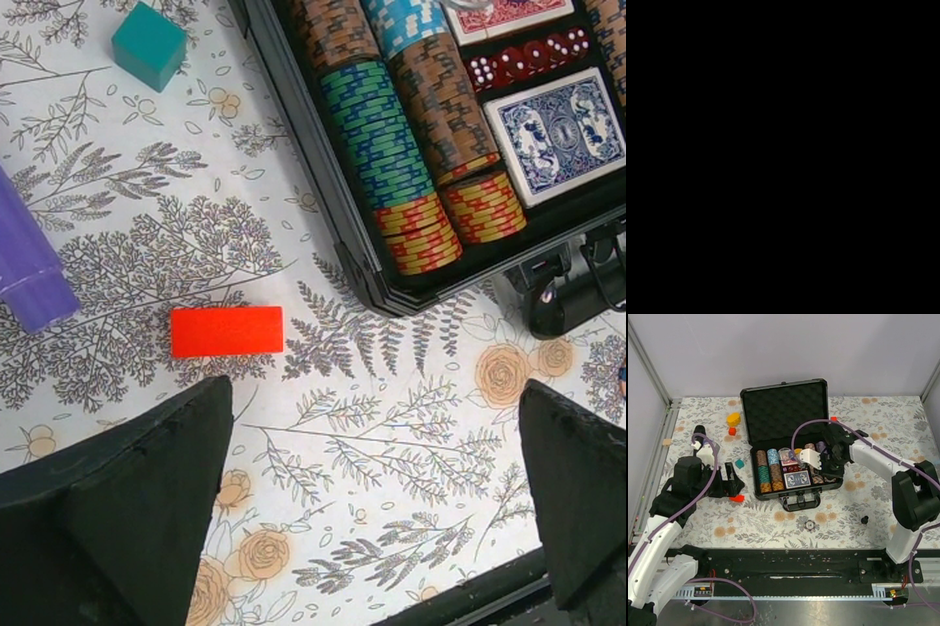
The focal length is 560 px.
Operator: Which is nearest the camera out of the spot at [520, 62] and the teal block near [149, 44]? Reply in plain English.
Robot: It looks like the teal block near [149, 44] is nearer.
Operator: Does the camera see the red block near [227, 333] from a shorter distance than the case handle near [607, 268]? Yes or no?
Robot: Yes
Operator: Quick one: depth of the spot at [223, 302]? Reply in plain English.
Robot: It's roughly 30.2 centimetres from the lens.
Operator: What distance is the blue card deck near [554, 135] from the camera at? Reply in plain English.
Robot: 32.5 centimetres.
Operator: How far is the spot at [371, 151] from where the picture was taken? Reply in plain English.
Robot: It's roughly 28.0 centimetres from the lens.
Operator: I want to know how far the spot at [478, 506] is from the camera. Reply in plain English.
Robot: Maybe 33.1 centimetres.
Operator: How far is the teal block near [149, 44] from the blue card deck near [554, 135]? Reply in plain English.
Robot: Looks like 22.9 centimetres.
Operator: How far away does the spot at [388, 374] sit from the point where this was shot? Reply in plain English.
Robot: Approximately 32.2 centimetres.
